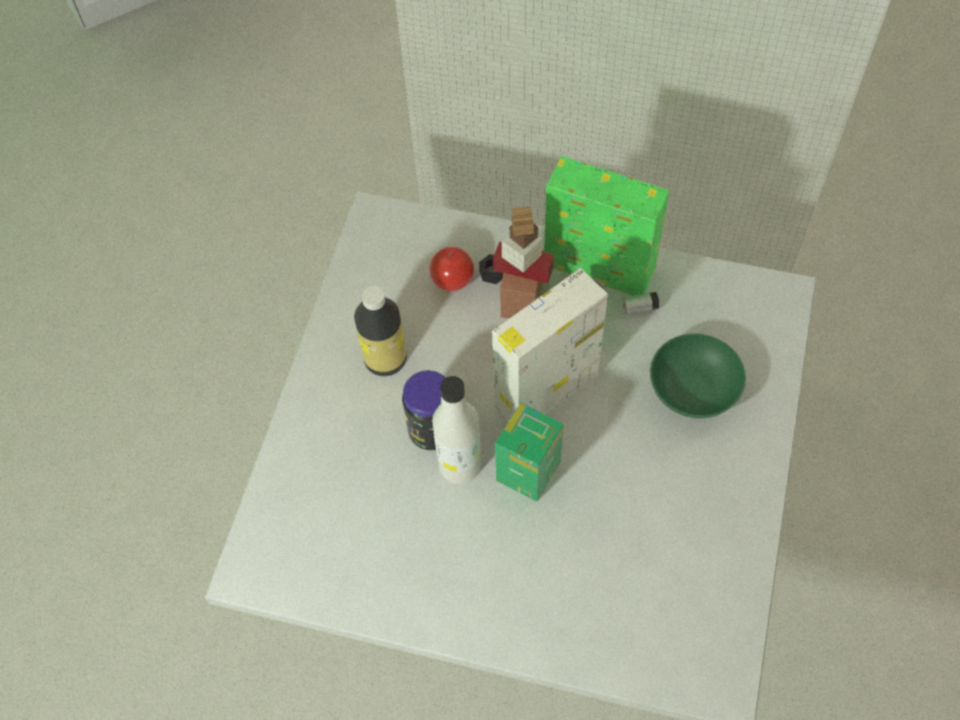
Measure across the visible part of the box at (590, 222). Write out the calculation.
Real span ≈ 17.0 cm
Edge pixels: (545, 208), (659, 245)
Span in the image = √((659 − 545)² + (245 − 208)²) = 120 px
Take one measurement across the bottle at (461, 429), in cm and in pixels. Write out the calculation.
Real span ≈ 5.7 cm
Edge pixels: (434, 431), (478, 428)
Span in the image = √((478 − 434)² + (431 − 428)²) = 44 px
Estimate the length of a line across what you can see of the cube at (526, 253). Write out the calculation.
Real span ≈ 5.5 cm
Edge pixels: (502, 253), (541, 254)
Span in the image = √((541 − 502)² + (254 − 253)²) = 39 px
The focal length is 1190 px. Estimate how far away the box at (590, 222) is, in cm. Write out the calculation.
Distance from the camera = focal length × real span ÷ span in the image = 1190 × 17.0 ÷ 120 = 168.6 cm
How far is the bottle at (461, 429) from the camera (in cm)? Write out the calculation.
Distance from the camera = focal length × real span ÷ span in the image = 1190 × 5.7 ÷ 44 = 154.2 cm
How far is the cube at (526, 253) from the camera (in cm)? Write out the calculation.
Distance from the camera = focal length × real span ÷ span in the image = 1190 × 5.5 ÷ 39 = 167.8 cm
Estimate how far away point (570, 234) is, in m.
1.72
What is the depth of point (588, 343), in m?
1.61
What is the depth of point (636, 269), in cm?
172.9
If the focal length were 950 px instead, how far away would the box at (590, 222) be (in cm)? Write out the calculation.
Distance from the camera = focal length × real span ÷ span in the image = 950 × 17.0 ÷ 120 = 134.6 cm
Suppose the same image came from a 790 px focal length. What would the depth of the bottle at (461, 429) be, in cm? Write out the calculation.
Distance from the camera = focal length × real span ÷ span in the image = 790 × 5.7 ÷ 44 = 102.3 cm
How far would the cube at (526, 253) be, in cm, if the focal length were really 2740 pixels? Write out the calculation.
Distance from the camera = focal length × real span ÷ span in the image = 2740 × 5.5 ÷ 39 = 386.4 cm
